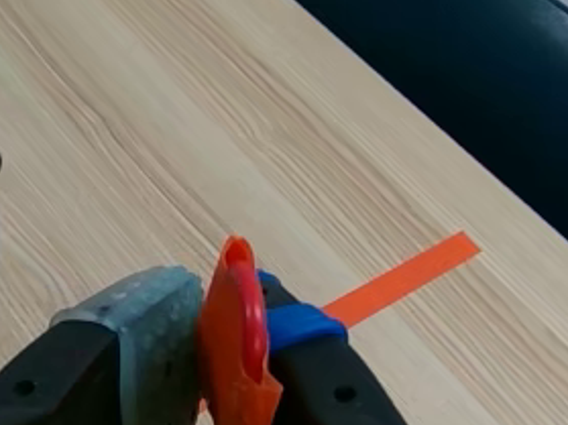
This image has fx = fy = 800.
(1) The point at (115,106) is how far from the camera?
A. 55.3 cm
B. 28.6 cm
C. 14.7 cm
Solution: A.
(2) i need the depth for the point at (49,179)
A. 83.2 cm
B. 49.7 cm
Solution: B.
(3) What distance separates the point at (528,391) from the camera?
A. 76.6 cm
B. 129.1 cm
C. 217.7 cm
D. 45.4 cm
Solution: D.
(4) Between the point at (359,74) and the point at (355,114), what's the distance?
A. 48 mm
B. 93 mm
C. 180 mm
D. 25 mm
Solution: A.
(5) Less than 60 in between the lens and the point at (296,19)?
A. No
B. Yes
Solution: B.
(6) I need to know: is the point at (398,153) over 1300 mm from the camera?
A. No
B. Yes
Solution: A.
